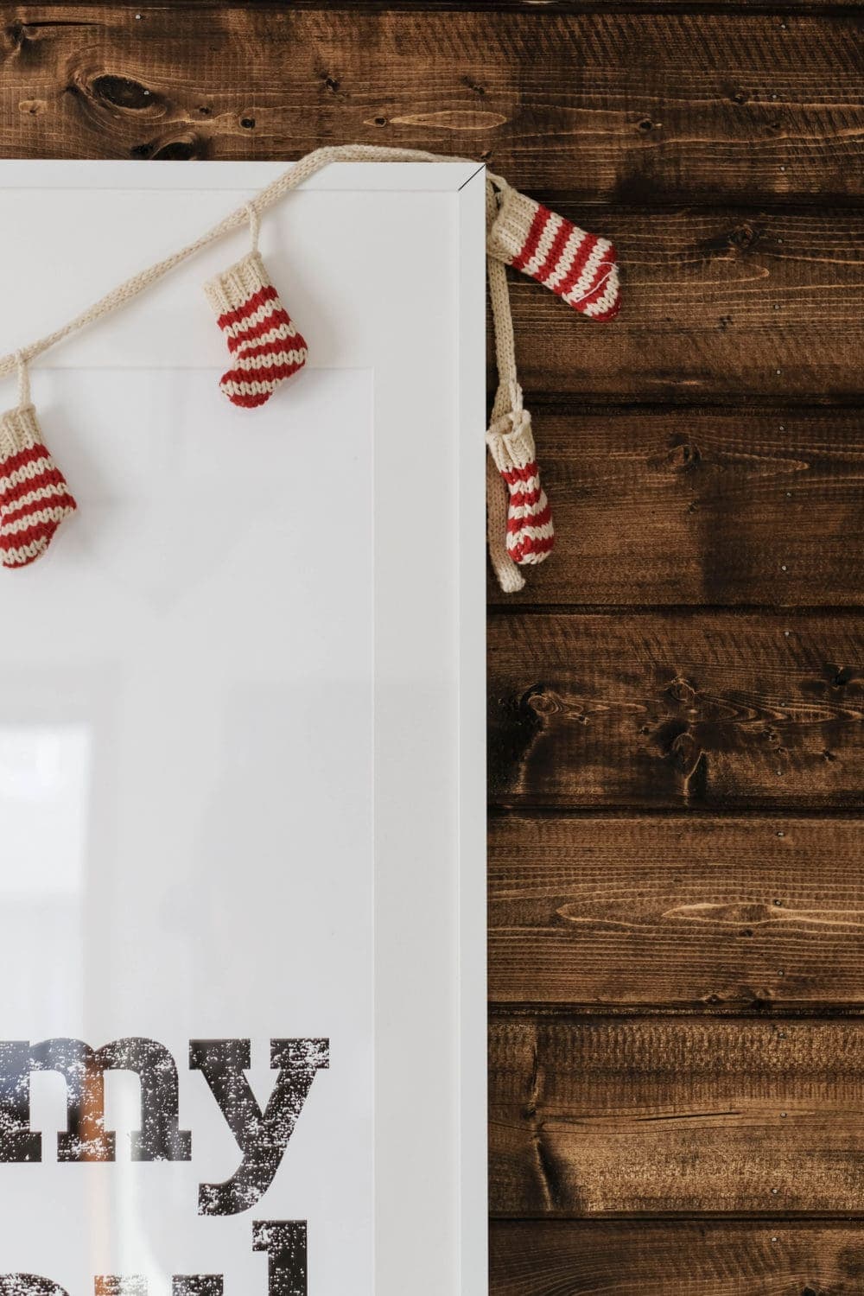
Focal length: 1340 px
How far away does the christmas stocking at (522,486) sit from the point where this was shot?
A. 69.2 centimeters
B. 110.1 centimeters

A

